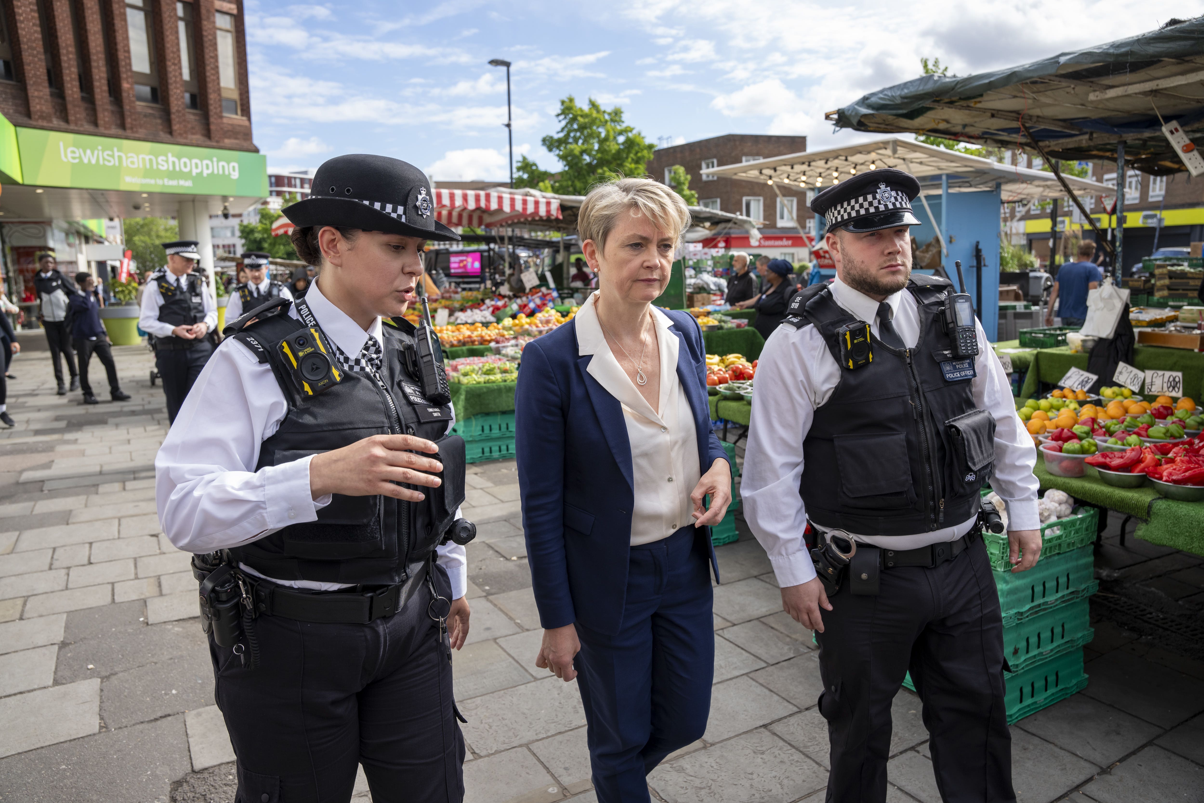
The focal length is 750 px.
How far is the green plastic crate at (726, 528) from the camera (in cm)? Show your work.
Edges: (731, 505), (731, 542)
Real size ≈ 25.8 cm
Size in the image = 542 − 505 = 37 px
Depth = focal length × real size ÷ size in the image = 750 × 25.8 ÷ 37 = 523.0 cm
